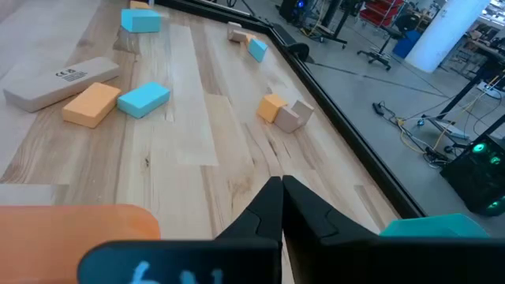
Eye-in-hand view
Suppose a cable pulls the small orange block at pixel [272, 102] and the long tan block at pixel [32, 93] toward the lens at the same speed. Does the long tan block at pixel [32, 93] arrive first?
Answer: yes
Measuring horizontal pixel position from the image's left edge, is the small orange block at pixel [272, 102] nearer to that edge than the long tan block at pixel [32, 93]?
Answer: no
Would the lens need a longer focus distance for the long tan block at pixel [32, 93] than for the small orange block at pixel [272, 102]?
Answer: no
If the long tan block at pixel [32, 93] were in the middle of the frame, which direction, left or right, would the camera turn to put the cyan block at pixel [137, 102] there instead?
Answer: right
